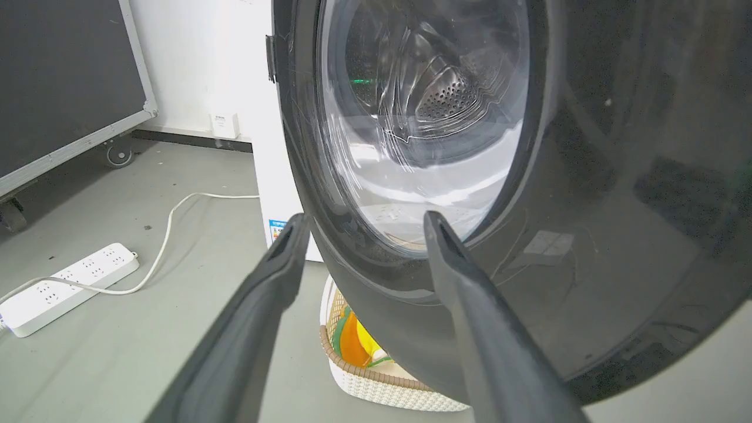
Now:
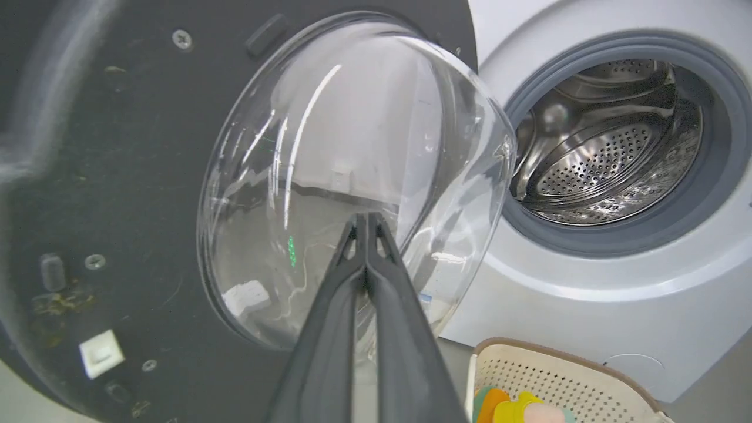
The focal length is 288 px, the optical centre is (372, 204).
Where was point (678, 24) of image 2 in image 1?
out of view
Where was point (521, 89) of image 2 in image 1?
out of view
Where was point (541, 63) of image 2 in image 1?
out of view
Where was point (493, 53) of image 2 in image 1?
out of view
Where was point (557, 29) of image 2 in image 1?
out of view
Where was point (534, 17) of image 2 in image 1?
out of view
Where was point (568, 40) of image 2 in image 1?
out of view
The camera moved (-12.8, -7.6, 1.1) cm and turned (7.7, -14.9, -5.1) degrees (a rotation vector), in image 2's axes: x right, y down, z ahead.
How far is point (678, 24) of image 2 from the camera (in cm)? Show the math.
Same point in image 1: out of view, so can't triangulate
Estimated depth ≈ 31.7 cm
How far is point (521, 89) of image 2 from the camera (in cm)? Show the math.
Same point in image 1: out of view, so can't triangulate
Estimated depth ≈ 41.1 cm
